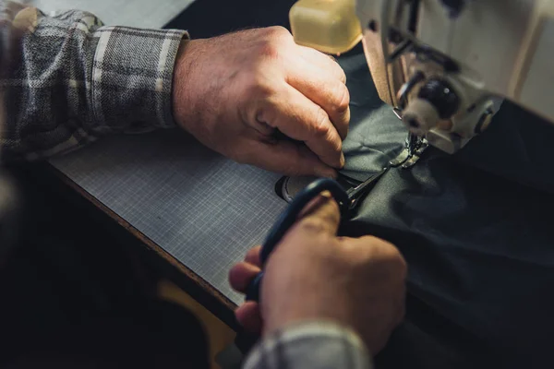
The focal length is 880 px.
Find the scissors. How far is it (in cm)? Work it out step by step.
Position in the image: (295, 209)
Edges: (246, 298), (388, 167)
Size in pixels = √((388 - 246)² + (298 - 167)²) = 193 px
Actual size ≈ 13.2 cm
Distance from the camera = focal length × actual size / size in pixels = 880 × 13.2 / 193 = 60.2 cm
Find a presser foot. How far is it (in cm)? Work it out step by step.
Position in the image: (410, 152)
Edges: (395, 167), (424, 138)
Size in pixels = √((424 - 395)² + (167 - 138)²) = 41 px
Actual size ≈ 3.2 cm
Distance from the camera = focal length × actual size / size in pixels = 880 × 3.2 / 41 = 68.7 cm
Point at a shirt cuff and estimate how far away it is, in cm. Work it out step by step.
Position in the image: (134, 77)
Edges: (125, 131), (142, 29)
Size in pixels = √((142 - 125)² + (131 - 29)²) = 103 px
Actual size ≈ 8.5 cm
Distance from the camera = focal length × actual size / size in pixels = 880 × 8.5 / 103 = 72.6 cm
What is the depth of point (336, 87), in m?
0.688
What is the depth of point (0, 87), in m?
0.721
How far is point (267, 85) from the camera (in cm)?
66.6
